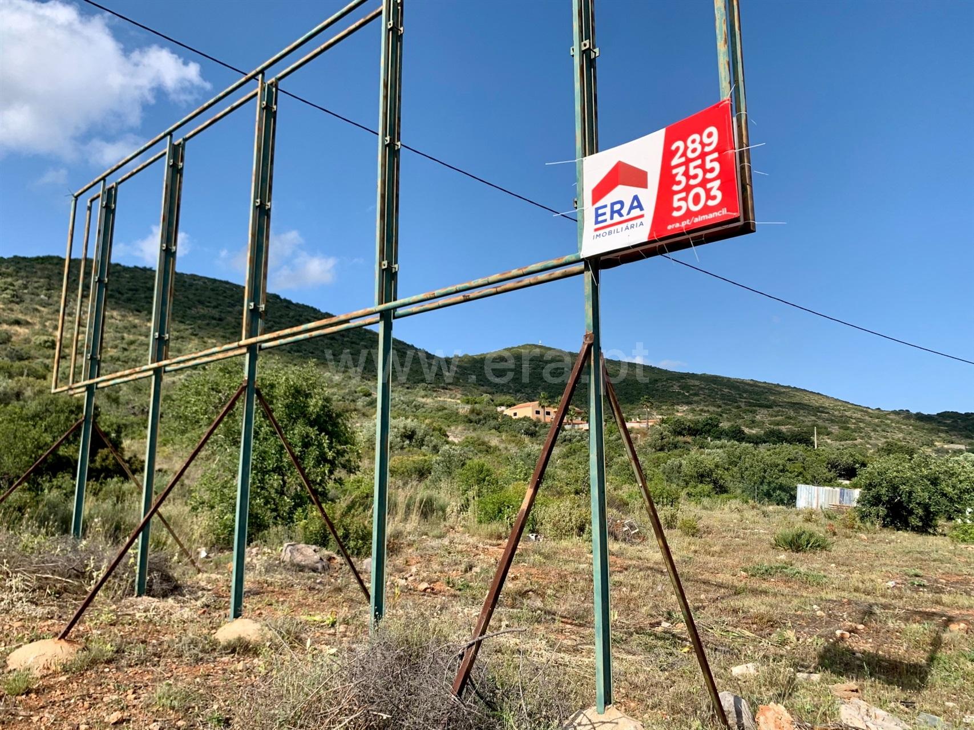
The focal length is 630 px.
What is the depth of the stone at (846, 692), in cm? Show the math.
Opposite edges: (830, 691), (858, 687)
Actual span ≈ 22.6 cm
Apparent span = √((858 − 830)² + (691 − 687)²) = 28 px
Distance = focal length × actual span ÷ apparent span = 630 × 22.6 ÷ 28 = 508.5 cm
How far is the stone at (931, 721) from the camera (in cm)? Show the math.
Opposite edges: (916, 718), (946, 725)
Actual span ≈ 22.1 cm
Apparent span = √((946 − 916)² + (725 − 718)²) = 31 px
Distance = focal length × actual span ÷ apparent span = 630 × 22.1 ÷ 31 = 449.1 cm
